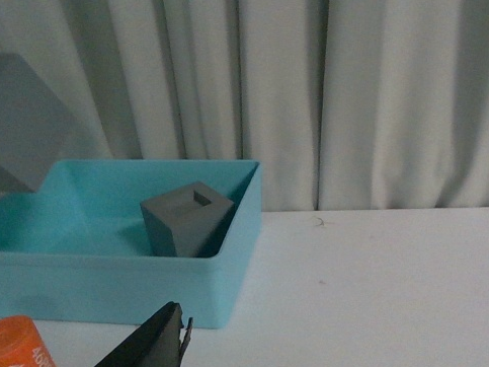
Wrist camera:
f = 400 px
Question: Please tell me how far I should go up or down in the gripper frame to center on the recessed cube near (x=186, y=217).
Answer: Down by 17.5 centimeters.

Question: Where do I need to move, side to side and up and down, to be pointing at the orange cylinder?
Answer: Left by 24.3 centimeters, then down by 18.8 centimeters.

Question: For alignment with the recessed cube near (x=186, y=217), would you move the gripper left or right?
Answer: Left.

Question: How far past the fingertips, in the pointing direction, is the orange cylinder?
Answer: 15.0 centimeters.

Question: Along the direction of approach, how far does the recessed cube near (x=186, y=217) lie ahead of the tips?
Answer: 34.0 centimeters.

